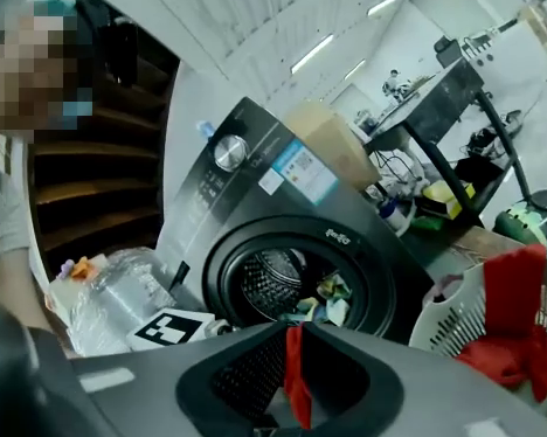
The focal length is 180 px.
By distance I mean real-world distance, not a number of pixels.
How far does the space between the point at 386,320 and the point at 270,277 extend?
1.951ft

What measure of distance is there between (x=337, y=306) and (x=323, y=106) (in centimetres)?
94.1

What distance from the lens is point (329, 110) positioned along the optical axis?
818 millimetres

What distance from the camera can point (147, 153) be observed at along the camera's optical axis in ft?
4.810

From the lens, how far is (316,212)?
309 millimetres

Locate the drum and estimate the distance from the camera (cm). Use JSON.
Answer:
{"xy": [293, 283], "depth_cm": 85.6}

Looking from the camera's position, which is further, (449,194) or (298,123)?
(298,123)

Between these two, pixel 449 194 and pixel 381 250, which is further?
pixel 449 194

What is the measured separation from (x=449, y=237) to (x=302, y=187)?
2.521ft

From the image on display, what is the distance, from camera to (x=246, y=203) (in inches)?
13.33

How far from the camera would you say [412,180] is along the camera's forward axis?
86.4cm

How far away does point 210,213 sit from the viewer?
0.364 metres

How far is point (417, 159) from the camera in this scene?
0.858 meters

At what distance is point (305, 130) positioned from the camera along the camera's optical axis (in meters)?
0.853

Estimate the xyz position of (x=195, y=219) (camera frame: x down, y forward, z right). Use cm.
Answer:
(-0.1, 37.8, -16.9)

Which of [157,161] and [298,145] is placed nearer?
[298,145]

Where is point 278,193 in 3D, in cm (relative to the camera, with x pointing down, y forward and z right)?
(-4.5, 31.8, 0.9)

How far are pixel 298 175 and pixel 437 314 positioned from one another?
0.388 metres
